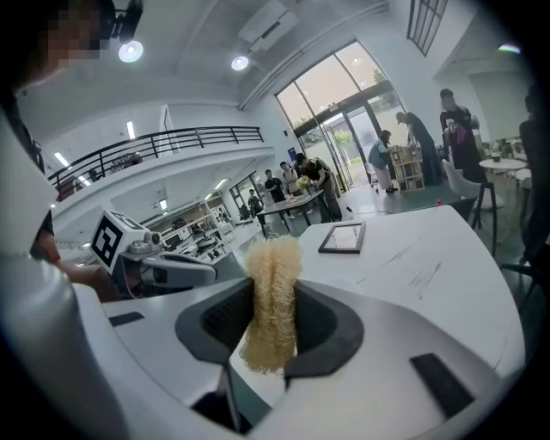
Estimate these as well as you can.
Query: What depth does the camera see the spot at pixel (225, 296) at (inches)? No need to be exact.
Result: Roughly 3 in.
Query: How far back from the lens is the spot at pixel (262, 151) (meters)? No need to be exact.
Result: I'd estimate 4.63 m.
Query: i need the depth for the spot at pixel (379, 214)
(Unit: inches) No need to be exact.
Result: Roughly 74 in.
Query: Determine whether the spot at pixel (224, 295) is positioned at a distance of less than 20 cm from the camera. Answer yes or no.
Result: yes
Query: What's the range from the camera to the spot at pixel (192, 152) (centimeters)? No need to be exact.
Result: About 281 cm.
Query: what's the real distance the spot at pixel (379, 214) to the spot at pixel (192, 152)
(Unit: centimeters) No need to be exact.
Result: I get 428 cm.
